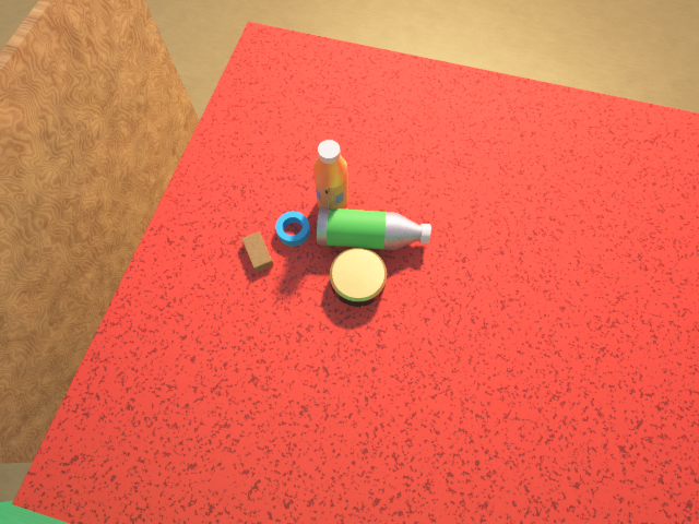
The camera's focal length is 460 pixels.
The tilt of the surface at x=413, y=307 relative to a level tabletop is 0°.
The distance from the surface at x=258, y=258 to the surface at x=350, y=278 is 5.8 inches.
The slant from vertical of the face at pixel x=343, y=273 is 90°.
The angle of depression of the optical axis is 68°.
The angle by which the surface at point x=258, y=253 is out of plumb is 90°.
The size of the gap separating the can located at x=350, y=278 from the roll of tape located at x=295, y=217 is 2.6 inches.
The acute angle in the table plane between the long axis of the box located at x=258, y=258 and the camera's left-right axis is 65°.
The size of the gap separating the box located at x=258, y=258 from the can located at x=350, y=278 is 3.6 inches.
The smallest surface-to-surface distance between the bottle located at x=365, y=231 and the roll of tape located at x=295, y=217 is 0.7 inches.
